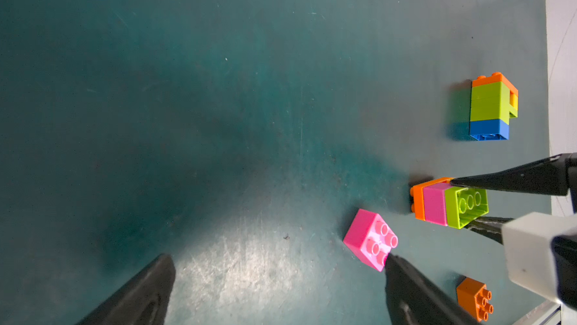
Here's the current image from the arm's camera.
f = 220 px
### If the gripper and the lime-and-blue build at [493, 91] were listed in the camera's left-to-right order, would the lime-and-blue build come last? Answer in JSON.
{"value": "yes"}

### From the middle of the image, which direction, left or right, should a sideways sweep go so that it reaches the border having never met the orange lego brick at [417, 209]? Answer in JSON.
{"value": "left"}

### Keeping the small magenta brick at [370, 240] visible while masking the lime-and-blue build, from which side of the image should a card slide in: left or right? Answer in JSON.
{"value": "right"}

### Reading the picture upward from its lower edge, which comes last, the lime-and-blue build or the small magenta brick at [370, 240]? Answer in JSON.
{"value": "the lime-and-blue build"}

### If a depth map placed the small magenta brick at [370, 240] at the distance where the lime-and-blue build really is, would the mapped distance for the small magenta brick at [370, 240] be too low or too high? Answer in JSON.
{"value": "too high"}

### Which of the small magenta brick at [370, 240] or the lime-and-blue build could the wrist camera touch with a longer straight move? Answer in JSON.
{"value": "the lime-and-blue build"}

